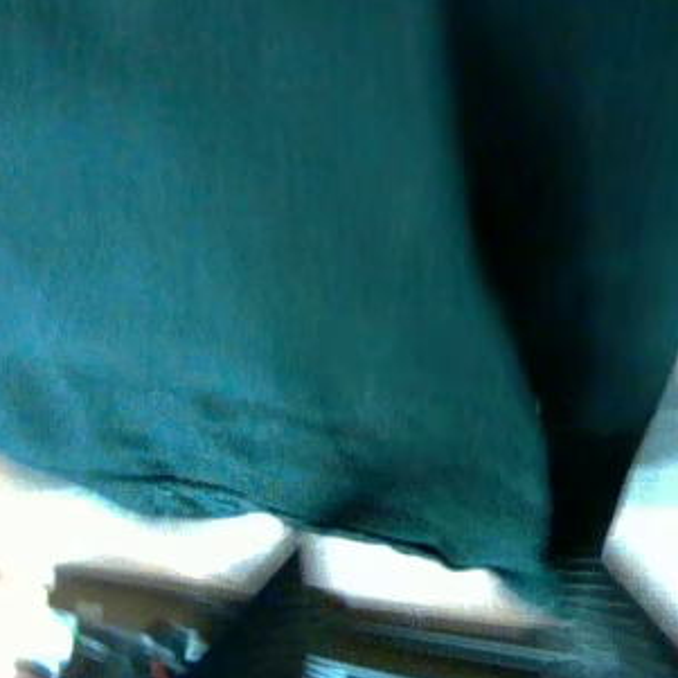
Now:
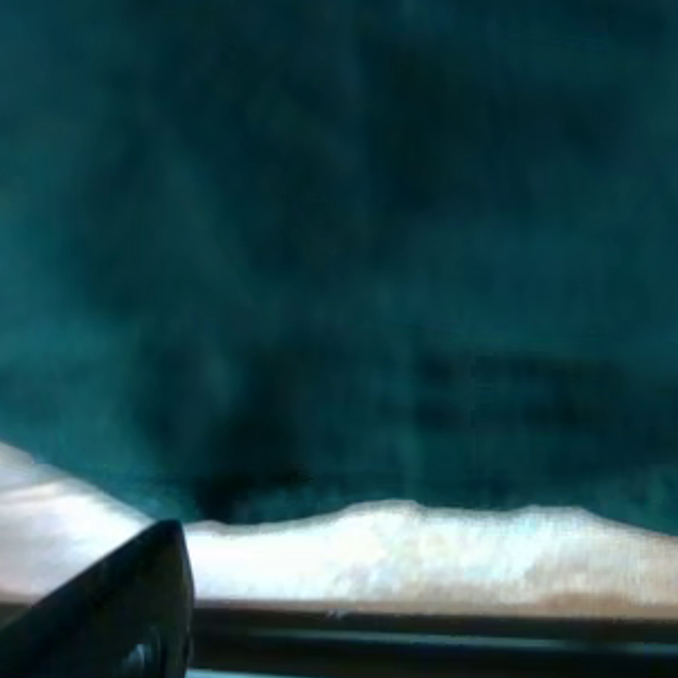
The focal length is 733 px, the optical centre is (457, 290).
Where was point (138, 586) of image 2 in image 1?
on the gripper
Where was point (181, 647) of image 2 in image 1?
on the gripper
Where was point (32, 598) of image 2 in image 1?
[190, 582]
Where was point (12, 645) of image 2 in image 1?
on the gripper
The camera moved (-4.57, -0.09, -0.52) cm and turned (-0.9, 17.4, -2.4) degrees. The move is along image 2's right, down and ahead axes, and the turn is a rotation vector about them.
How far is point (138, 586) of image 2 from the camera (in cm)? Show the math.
Same point in image 1: it moves with the camera, so can't triangulate
Estimated depth ~ 7.7 cm
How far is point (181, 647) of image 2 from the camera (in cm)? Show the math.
Same point in image 1: it moves with the camera, so can't triangulate
Estimated depth ~ 9.0 cm
